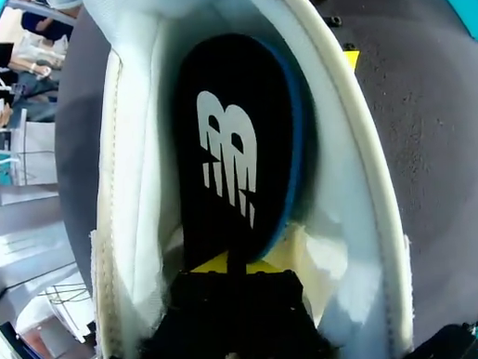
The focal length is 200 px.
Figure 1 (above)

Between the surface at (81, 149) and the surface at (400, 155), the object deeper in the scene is the surface at (81, 149).
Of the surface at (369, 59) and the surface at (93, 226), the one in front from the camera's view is the surface at (369, 59).
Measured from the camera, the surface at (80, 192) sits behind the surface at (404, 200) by 0.100 m.
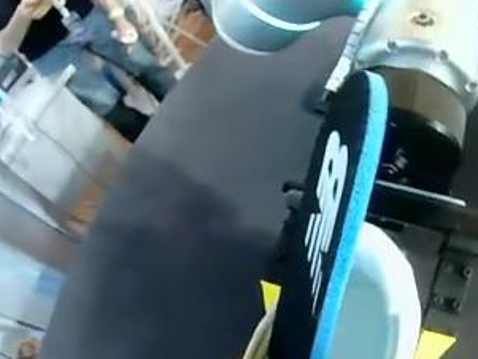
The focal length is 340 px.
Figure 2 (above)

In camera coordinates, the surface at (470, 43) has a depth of 0.183 m.
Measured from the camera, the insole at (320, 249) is 0.099 m away.
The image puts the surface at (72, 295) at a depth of 0.351 m.
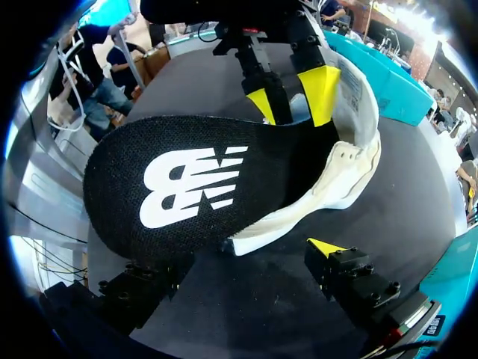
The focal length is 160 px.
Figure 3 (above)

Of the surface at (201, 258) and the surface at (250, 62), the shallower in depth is the surface at (250, 62).
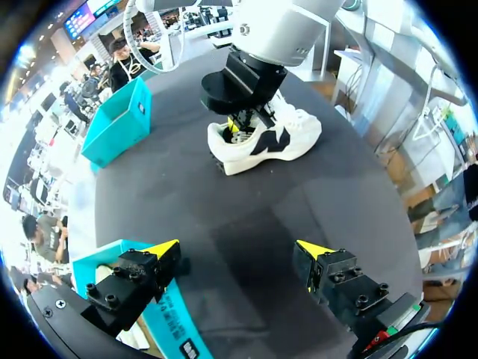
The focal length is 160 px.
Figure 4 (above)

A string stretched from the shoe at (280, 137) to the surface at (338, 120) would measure 0.267 m.
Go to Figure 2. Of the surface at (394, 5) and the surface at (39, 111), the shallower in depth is the surface at (394, 5).
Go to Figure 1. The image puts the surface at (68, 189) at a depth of 0.211 m.
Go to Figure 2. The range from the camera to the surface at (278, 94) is 0.387 m.
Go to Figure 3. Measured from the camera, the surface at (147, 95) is 0.358 m away.
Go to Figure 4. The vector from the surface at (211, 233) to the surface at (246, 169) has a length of 0.173 m.
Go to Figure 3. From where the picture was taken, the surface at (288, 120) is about 0.118 m away.
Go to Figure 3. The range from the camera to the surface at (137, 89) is 1.589 m.
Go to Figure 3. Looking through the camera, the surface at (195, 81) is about 0.357 m away.
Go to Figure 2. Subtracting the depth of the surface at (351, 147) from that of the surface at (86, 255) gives 0.284 m.
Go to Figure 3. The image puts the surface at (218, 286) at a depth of 0.156 m.
